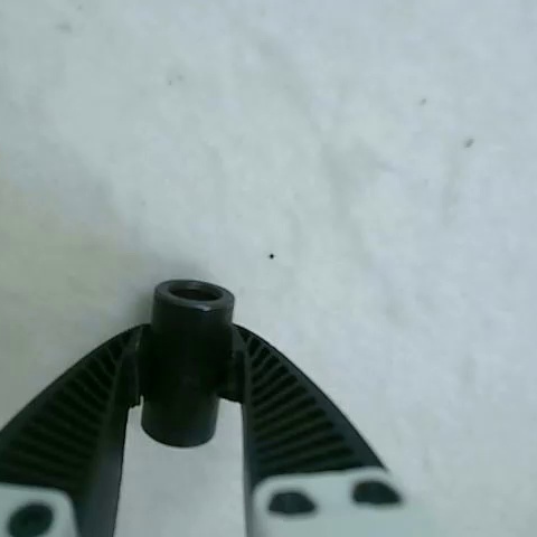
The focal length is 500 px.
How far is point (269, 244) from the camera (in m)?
0.116
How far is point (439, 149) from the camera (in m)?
0.110
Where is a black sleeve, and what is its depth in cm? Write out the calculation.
Position in the image: (187, 392)
Opposite edges: (191, 280), (191, 446)
Apparent span = 446 - 280 = 166 px
True span: about 3.8 cm
Distance = focal length * true span / apparent span = 500 * 3.8 / 166 = 11.4 cm
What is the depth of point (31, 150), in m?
0.110
